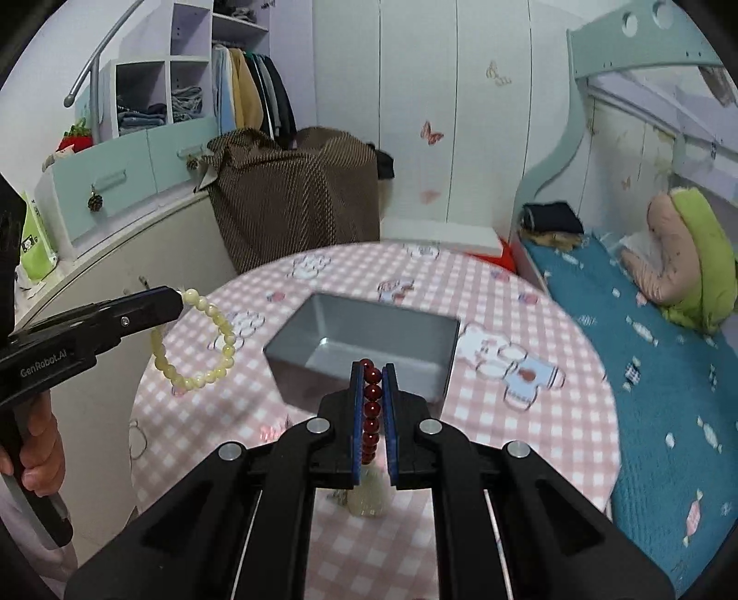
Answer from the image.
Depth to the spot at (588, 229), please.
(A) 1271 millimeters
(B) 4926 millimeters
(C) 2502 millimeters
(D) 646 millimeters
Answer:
(A) 1271 millimeters
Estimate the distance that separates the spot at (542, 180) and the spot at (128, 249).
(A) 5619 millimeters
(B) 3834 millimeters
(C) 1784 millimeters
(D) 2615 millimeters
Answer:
(C) 1784 millimeters
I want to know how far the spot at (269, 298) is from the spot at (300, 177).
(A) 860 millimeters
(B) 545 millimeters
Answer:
(B) 545 millimeters
